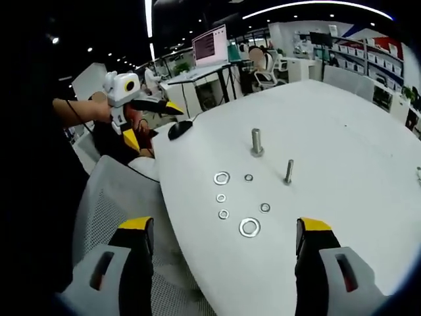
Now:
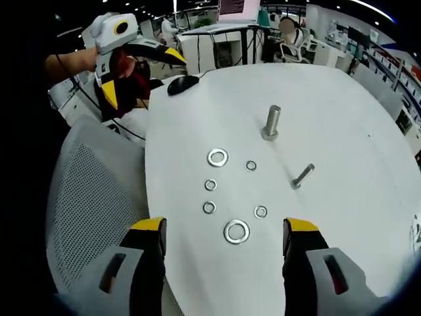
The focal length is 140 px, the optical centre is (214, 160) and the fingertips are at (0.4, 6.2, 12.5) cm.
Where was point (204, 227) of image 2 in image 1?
[222, 230]
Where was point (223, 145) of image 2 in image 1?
[223, 168]
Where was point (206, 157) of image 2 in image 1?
[212, 180]
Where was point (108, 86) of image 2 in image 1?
[129, 133]
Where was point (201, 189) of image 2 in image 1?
[214, 203]
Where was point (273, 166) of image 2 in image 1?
[266, 174]
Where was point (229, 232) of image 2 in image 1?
[243, 229]
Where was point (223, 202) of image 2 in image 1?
[233, 208]
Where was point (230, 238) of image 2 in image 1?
[245, 233]
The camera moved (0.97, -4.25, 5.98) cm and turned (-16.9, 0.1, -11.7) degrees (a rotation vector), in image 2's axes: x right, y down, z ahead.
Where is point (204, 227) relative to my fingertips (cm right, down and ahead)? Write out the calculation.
Match in image 1: (222, 230)
Lens distortion: small
Without the rotation = (222, 230) rotated by (16.9, -0.1, 11.7) degrees = (212, 184)
Shift in y = 184 - 227 = -43 px
Pixels from centre = 184 - 160 = 24 px
Depth = (focal length * move down - pixels from centre * move ahead) / shift = (140 * (-4.25) - 24 * 5.98) / (-43) = (-595 - 143.52) / (-43) = -738.52 / (-43) = 17.2 cm
Right of the camera ~ -1.4 cm
Down from the camera ~ 8.9 cm
From the fingertips = (right, down, depth) - fingertips = (-1.4, 8.9, 17.2) - (0.4, 6.2, 12.5) = (-1.8, 2.7, 4.7) cm
Would closing now pinch that exact spot? no
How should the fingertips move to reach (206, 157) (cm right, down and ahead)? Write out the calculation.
Match in image 1: (212, 180)
Lens distortion: small
Without the rotation = (212, 180) rotated by (16.9, -0.1, 11.7) degrees = (212, 138)
Shift in y = 138 - 157 = -19 px
Pixels from centre = 138 - 160 = -22 px
Depth = (focal length * move down - pixels from centre * move ahead) / shift = (140 * (-4.25) - (-22) * 5.98) / (-19) = (-595 - (-131.56)) / (-19) = -463.44 / (-19) = 24.4 cm
Right of the camera = (x - centre x) * depth / focal length = (206 - 214) * 24.4 / 140 = -1.4 cm
Down from the camera = (y - centre y) * depth / focal length = (157 - 160) * 24.4 / 140 = -0.5 cm
From the fingertips = (right, down, depth) - fingertips = (-1.4, -0.5, 24.4) - (0.4, 6.2, 12.5) = (-1.8, -6.7, 11.9) cm
Would closing now pinch that exact spot? no
